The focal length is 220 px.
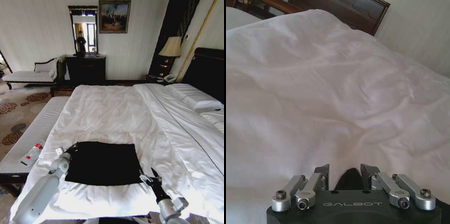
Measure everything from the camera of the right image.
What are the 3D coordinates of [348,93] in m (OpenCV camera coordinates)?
(0.022, -0.038, 0.458)

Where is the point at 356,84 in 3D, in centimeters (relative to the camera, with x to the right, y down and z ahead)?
(4.5, -6.4, 51.7)

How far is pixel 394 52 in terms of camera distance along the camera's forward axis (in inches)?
49.01

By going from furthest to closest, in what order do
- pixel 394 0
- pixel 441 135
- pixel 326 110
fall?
pixel 394 0, pixel 441 135, pixel 326 110

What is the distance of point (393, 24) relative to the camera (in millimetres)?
3185

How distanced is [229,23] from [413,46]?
111.85 inches

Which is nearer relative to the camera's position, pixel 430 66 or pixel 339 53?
pixel 339 53

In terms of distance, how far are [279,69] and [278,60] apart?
0.156ft

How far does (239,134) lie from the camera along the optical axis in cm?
20.4

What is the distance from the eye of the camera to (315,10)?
3.790ft

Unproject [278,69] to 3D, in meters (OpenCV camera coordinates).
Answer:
(-0.105, -0.074, 0.382)

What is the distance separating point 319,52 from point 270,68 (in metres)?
0.263

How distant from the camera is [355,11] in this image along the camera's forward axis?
2706 millimetres

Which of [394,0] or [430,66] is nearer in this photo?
[394,0]

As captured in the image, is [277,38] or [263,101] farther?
[277,38]

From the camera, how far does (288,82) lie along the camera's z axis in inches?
14.26

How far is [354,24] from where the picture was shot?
277.7 cm

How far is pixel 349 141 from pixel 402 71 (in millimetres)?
630

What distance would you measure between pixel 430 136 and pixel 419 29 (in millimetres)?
3153

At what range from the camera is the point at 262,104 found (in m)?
0.263

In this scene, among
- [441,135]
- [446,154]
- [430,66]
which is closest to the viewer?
[446,154]

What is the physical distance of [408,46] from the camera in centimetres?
330.1

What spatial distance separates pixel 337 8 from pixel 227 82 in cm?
273.5
